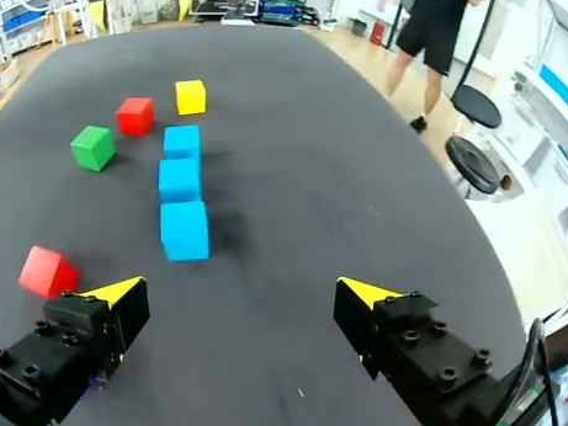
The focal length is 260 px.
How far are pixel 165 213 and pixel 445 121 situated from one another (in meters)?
2.963

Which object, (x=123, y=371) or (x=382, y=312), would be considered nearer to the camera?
(x=382, y=312)

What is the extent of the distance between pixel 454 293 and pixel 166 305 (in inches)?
9.53

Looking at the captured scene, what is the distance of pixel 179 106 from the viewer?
25.7 centimetres

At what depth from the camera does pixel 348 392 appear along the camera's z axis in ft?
0.462

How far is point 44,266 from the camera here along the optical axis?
0.111 meters

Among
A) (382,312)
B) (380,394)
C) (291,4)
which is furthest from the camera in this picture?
(291,4)

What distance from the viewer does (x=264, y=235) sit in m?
0.198

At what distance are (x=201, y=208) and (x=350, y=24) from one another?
5.179m

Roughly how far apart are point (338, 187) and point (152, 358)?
0.209 m

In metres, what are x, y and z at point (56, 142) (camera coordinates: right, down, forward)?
(-0.256, -0.076, 0.203)

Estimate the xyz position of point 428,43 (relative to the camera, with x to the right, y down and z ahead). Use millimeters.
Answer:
(1052, -1121, 1317)

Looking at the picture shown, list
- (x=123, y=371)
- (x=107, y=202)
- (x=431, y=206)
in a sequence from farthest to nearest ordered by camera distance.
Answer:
(x=431, y=206)
(x=107, y=202)
(x=123, y=371)

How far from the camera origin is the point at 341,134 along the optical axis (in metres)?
0.297

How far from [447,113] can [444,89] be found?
0.959 meters

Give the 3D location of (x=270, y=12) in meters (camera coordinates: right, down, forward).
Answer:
(-0.102, -2.883, 2.957)

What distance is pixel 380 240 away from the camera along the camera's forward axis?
0.218 m

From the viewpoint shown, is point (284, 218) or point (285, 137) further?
point (285, 137)

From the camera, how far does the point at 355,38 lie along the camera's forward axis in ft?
11.345

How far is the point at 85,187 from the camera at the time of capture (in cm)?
18.3

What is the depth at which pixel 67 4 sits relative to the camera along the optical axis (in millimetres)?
939

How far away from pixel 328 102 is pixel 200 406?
1.197ft

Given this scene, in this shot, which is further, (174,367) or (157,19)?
(157,19)
